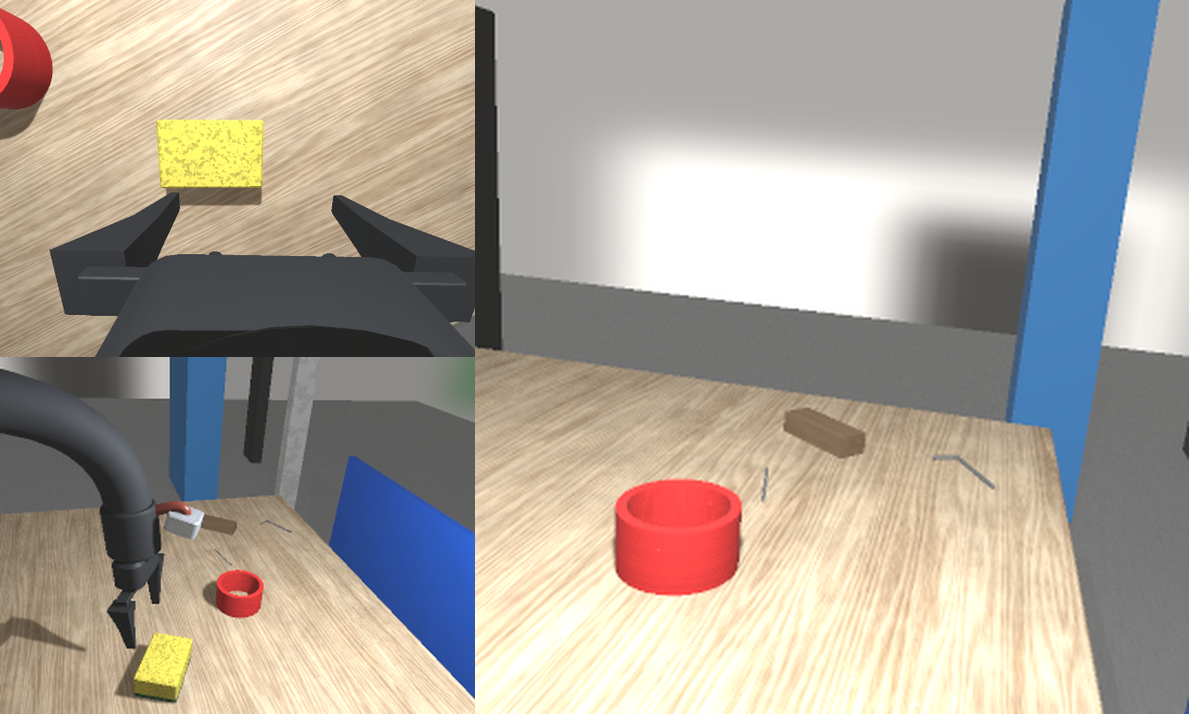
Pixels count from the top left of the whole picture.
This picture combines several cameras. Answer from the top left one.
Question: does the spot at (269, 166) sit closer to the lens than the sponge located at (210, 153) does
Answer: no

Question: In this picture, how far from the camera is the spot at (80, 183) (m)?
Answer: approx. 0.285 m

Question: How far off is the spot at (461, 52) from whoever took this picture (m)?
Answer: approx. 0.267 m

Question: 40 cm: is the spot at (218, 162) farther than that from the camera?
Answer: no

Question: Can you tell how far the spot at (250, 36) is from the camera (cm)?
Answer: approx. 25.9 cm

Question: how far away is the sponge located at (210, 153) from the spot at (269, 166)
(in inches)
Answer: approx. 3.0 in

